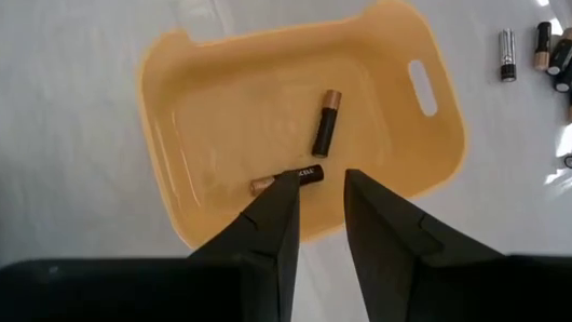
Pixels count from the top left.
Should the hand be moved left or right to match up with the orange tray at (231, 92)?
Confirmed: left.
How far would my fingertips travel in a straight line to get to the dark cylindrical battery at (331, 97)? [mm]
About 119 millimetres straight-line.
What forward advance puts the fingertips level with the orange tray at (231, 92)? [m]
Approx. 0.107 metres.
